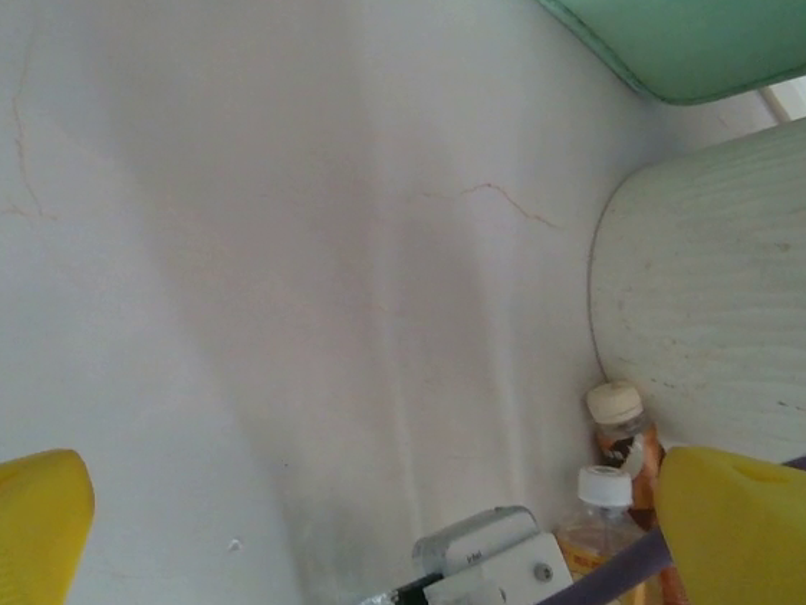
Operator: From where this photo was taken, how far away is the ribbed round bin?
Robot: 321 mm.
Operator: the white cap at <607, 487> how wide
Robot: 31 mm.
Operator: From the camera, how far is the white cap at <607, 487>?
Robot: 337 mm.
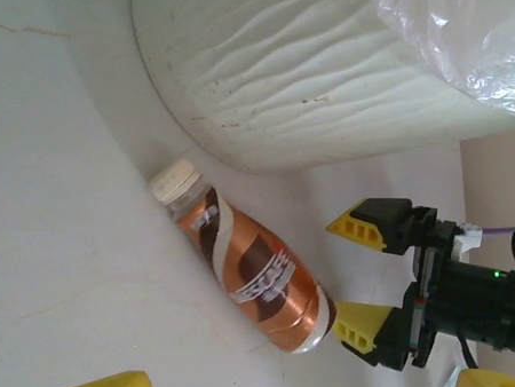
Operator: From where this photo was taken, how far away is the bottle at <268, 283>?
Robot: 313 mm.
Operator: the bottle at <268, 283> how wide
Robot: 50 mm.
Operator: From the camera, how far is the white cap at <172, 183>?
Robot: 302 mm.
